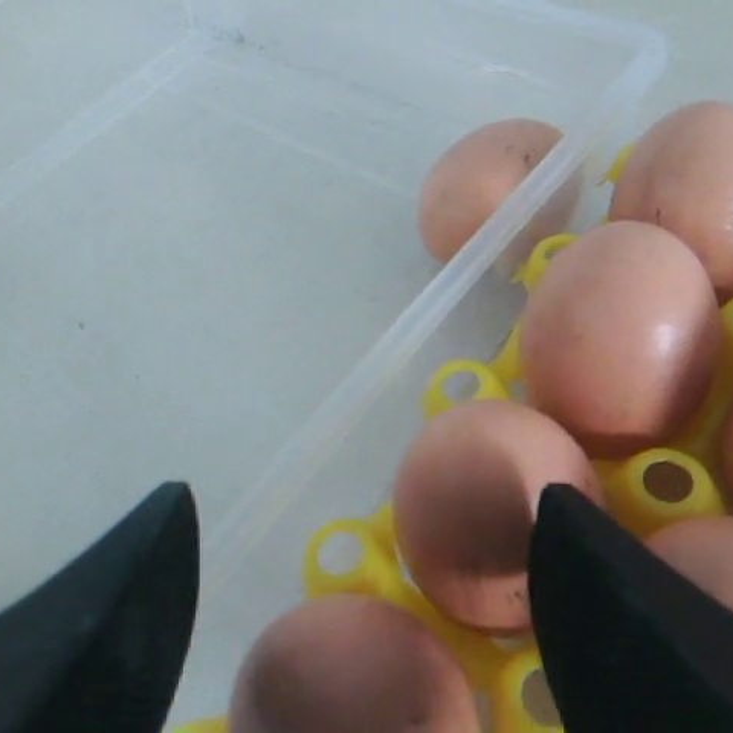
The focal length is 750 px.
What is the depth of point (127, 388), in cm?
24.8
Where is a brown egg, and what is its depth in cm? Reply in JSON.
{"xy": [348, 663], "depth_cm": 12.0}
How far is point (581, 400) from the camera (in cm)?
16.1
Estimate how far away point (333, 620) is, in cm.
12.6
